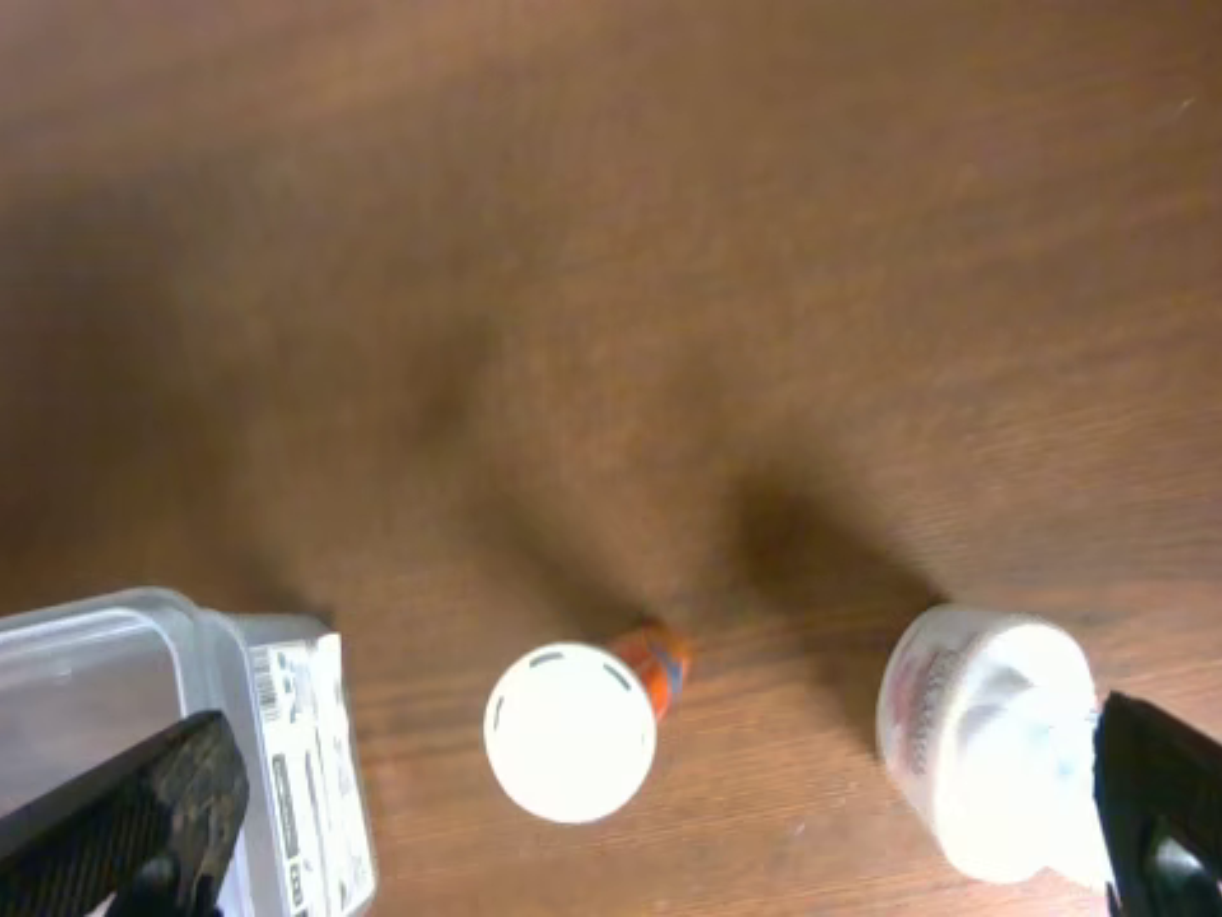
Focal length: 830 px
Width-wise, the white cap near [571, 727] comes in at 3.4 centimeters.
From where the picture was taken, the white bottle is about 18.7 centimeters away.
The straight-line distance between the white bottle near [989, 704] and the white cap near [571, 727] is 9.6 centimeters.
